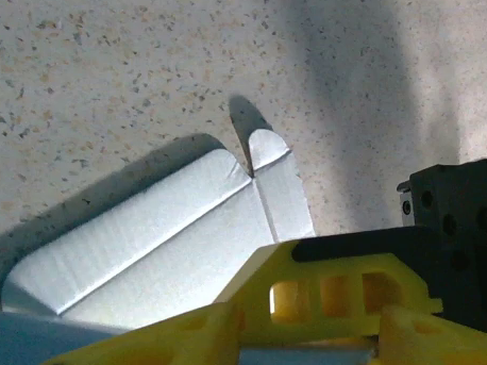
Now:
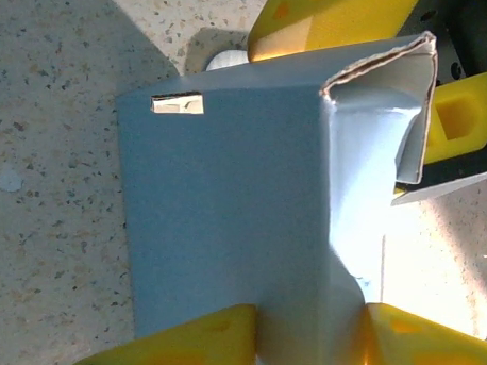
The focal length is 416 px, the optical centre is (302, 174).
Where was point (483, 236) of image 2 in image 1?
hidden
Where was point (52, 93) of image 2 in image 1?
[9, 141]
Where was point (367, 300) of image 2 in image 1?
moved
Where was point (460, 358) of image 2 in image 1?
on the gripper
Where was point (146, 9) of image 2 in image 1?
[115, 58]
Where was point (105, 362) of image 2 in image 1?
on the gripper
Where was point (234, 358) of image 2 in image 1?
on the gripper
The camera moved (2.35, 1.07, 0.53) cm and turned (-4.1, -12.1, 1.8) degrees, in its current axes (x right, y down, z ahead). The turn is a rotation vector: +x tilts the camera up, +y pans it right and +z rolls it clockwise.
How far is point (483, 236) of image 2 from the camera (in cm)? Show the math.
Match in image 1: hidden, so can't triangulate
Depth ~ 36.8 cm
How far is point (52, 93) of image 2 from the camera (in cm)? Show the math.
Match in image 1: (9, 141)
Lens distortion: too large to triangulate
Depth ~ 15.3 cm
